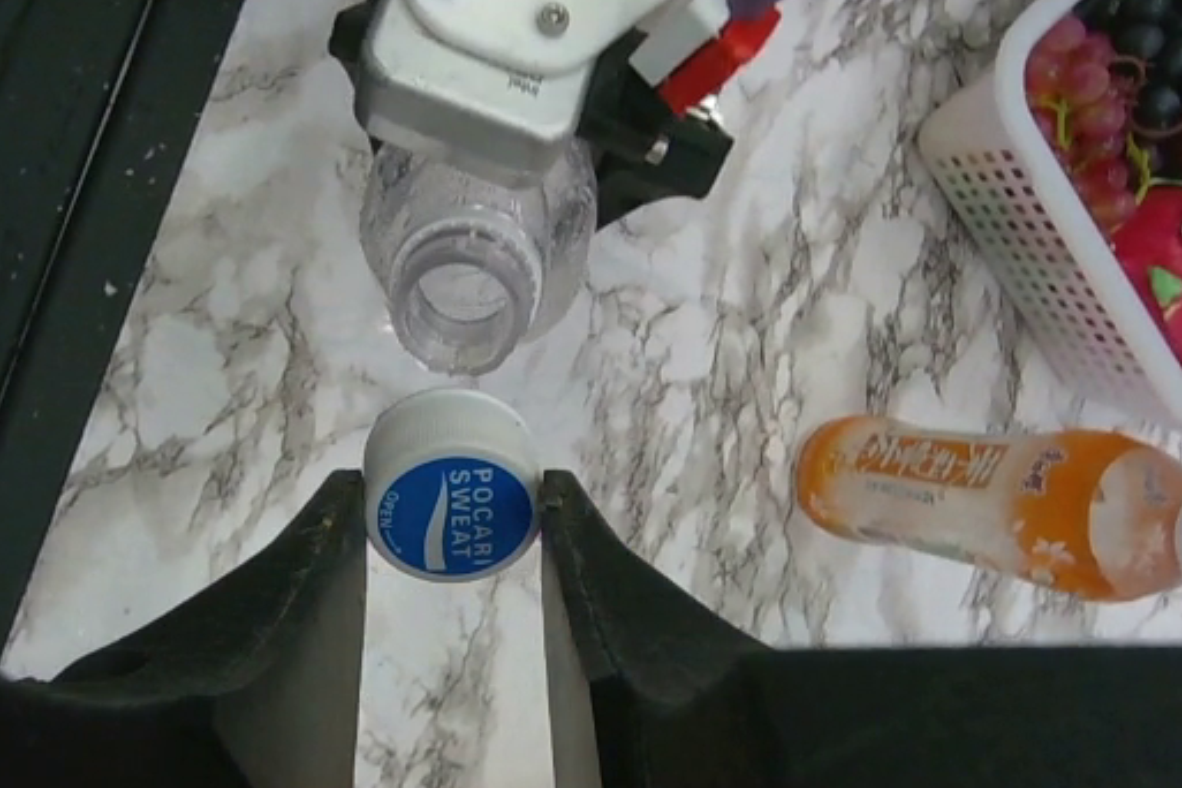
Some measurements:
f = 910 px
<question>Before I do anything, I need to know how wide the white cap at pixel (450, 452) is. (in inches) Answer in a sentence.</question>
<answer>Width-wise, the white cap at pixel (450, 452) comes in at 1.0 inches.</answer>
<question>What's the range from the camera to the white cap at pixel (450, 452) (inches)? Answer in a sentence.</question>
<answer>In camera coordinates, the white cap at pixel (450, 452) has a depth of 5.5 inches.</answer>
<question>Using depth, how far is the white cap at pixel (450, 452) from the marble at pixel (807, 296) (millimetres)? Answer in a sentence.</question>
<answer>The direct distance between the white cap at pixel (450, 452) and the marble at pixel (807, 296) works out to 394 millimetres.</answer>
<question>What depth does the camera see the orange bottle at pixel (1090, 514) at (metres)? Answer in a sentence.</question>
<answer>Relative to the camera, the orange bottle at pixel (1090, 514) sits at a depth of 0.314 metres.</answer>
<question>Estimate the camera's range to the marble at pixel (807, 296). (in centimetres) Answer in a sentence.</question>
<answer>Along the camera's viewing axis, the marble at pixel (807, 296) is 48.7 centimetres out.</answer>
